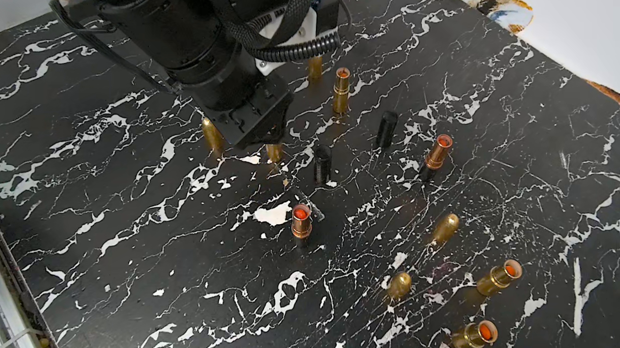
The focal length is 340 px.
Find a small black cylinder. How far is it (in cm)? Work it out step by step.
Location: (390, 118)
Edge pixels: (381, 148), (391, 111)
Apparent size = sqrt((391 - 381)^2 + (148 - 111)^2) = 38 px
Physical size: about 4.4 cm
Depth = focal length * physical size / apparent size = 340 * 4.4 / 38 = 39.4 cm
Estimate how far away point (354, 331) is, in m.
0.326
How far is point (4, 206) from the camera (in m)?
0.357
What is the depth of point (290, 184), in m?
0.395
